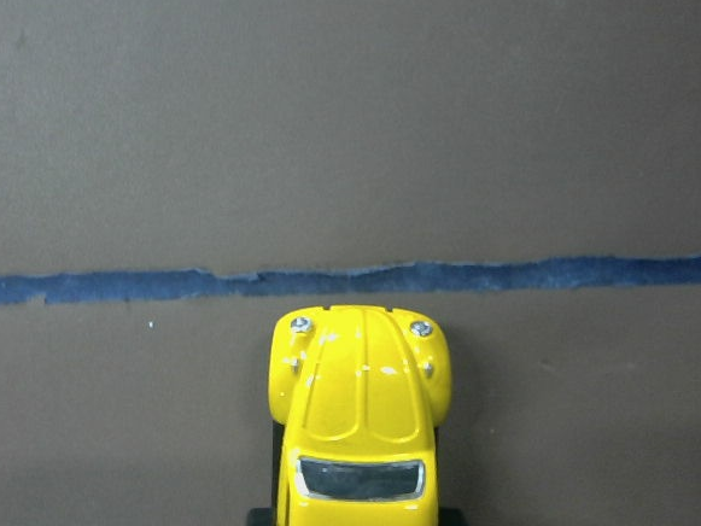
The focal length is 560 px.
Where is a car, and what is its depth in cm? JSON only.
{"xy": [357, 372], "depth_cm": 12.8}
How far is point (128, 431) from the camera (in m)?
0.175
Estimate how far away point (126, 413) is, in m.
0.175
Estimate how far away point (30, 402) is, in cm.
17.6
